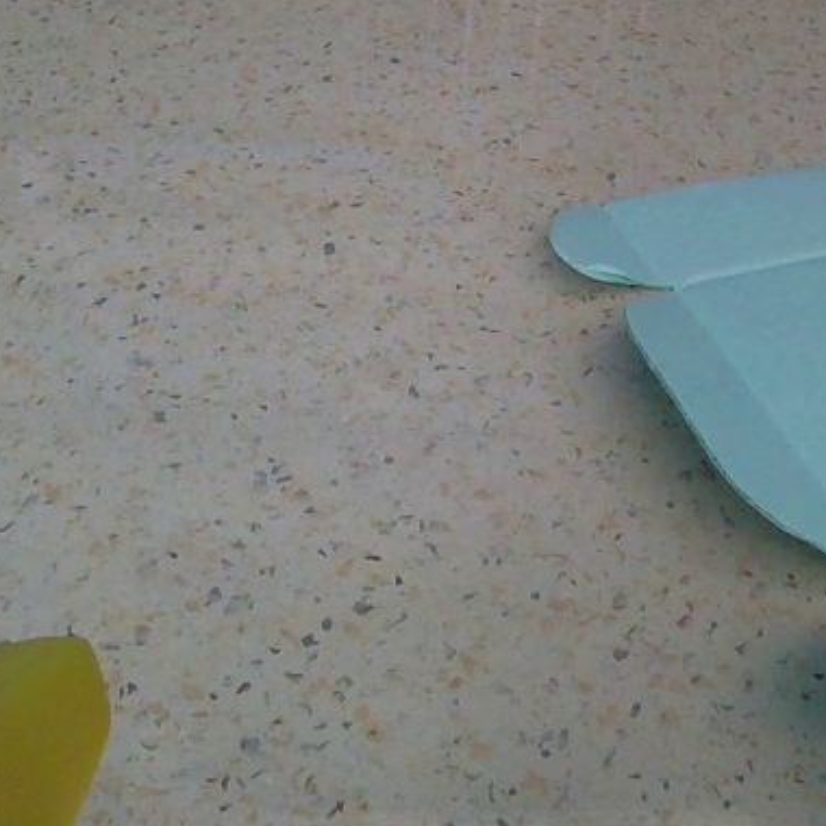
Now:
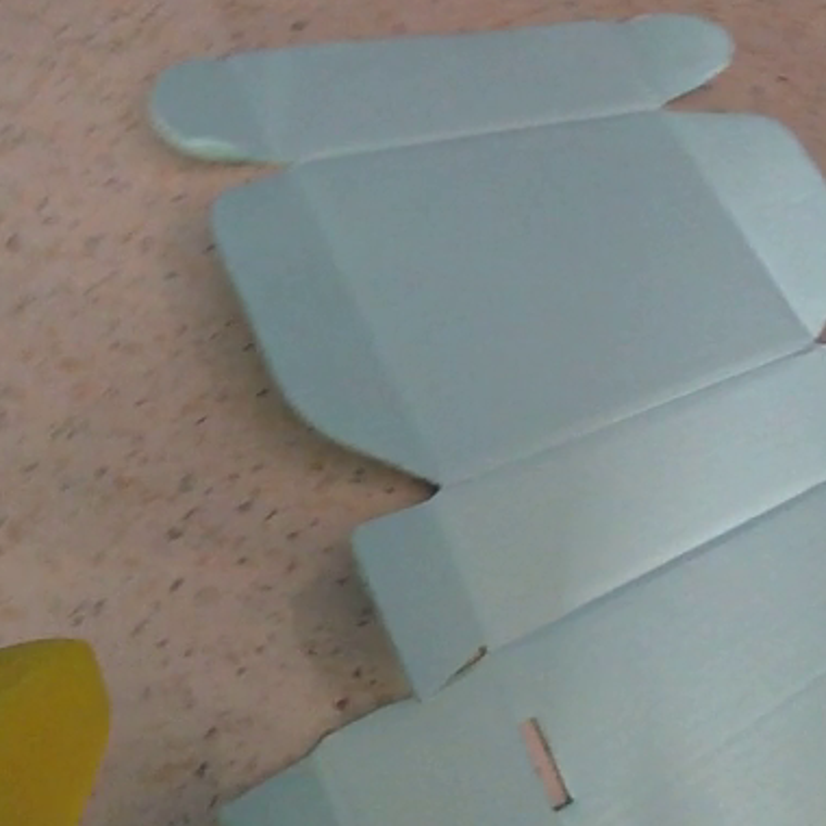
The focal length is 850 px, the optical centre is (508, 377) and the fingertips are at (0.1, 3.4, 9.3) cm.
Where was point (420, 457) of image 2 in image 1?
out of view
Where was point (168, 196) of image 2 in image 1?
[536, 333]
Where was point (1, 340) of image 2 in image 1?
[420, 478]
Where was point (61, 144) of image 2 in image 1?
[436, 303]
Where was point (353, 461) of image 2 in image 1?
[784, 564]
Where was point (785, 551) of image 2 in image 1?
out of view
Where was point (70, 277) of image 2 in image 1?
[467, 415]
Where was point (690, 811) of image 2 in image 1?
out of view
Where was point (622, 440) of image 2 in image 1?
out of view
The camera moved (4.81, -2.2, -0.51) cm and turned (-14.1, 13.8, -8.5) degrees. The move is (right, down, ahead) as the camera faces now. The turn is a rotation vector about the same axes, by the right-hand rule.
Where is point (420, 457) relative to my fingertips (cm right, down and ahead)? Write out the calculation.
Match in image 1: out of view, so can't triangulate
Depth ~ 21.5 cm
Right of the camera = (x - centre x) * depth / focal length = (420 - 508) * 21.5 / 850 = -2.2 cm
Down from the camera = (y - centre y) * depth / focal length = (457 - 377) * 21.5 / 850 = 2.0 cm
From the fingertips = (right, down, depth) - fingertips = (-2.2, 2.0, 21.5) - (0.1, 3.4, 9.3) = (-2.3, -1.4, 12.2) cm
Would closing now pinch that exact spot? no
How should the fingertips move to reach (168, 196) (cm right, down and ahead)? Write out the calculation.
Match in image 1: (536, 333)
Lens distortion: small
Without the rotation = (536, 333) rotated by (14.1, -13.8, 8.5) degrees = (348, 102)
Parallax in x = 348 - 168 = 180 px
Pixels from centre = 348 - 508 = -160 px
Depth = (focal length * move right - pixels from centre * move ahead) / parallax = (850 * 4.81 - (-160) * (-0.51)) / 180 = (4088.5 - 81.6) / 180 = 4006.9 / 180 = 22.3 cm
Right of the camera = (x - centre x) * depth / focal length = (168 - 508) * 22.3 / 850 = -8.9 cm
Down from the camera = (y - centre y) * depth / focal length = (196 - 377) * 22.3 / 850 = -4.7 cm
From the fingertips = (right, down, depth) - fingertips = (-8.9, -4.7, 22.3) - (0.1, 3.4, 9.3) = (-9.0, -8.1, 13.0) cm
Would closing now pinch that exact spot? no
